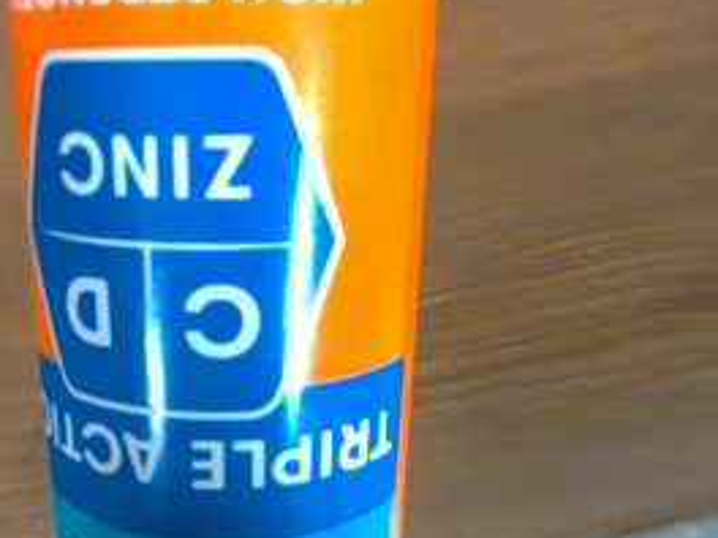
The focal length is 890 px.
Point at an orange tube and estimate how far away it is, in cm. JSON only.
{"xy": [224, 17], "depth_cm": 5.5}
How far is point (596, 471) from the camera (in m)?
0.292
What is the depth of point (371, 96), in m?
0.060
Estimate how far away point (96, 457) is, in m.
0.067
